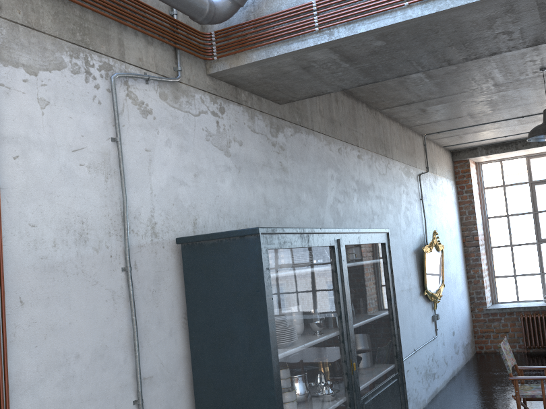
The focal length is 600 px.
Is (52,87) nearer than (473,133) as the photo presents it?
Yes

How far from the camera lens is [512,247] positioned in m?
11.6

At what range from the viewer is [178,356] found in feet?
11.5

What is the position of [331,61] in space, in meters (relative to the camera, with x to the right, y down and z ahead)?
(0.40, -0.98, 4.12)

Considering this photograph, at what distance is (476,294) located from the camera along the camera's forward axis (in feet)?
36.8

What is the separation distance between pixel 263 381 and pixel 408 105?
5.11m

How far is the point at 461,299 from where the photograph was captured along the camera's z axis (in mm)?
10595

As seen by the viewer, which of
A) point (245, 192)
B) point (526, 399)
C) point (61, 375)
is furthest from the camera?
point (526, 399)

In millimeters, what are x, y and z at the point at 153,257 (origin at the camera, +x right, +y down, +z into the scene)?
(-679, 300, 3427)

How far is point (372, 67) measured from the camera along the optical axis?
4.32 m

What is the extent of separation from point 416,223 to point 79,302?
636 cm

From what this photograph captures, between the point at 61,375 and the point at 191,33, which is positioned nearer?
the point at 61,375

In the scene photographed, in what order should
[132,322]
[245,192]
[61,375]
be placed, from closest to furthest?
[61,375], [132,322], [245,192]

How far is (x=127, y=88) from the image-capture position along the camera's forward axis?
11.3 feet

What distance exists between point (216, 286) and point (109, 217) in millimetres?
716

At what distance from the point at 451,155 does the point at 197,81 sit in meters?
8.38

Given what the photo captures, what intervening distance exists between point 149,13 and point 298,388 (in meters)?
2.41

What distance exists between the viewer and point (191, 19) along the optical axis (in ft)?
12.4

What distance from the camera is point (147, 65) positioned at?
3.63 m

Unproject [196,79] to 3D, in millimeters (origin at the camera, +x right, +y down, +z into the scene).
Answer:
(-510, -838, 4059)

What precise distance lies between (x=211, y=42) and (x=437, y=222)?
6.48 metres

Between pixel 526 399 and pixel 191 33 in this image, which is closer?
pixel 191 33

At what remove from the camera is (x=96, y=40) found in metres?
3.27
